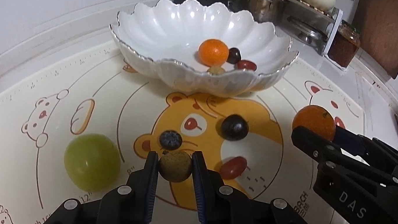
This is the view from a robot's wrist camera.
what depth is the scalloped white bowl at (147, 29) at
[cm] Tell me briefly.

30.3 cm, roughly.

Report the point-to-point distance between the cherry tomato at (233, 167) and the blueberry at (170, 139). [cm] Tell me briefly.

Just about 6.4 cm.

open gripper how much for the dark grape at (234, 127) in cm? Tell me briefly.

Looks like 3.0 cm.

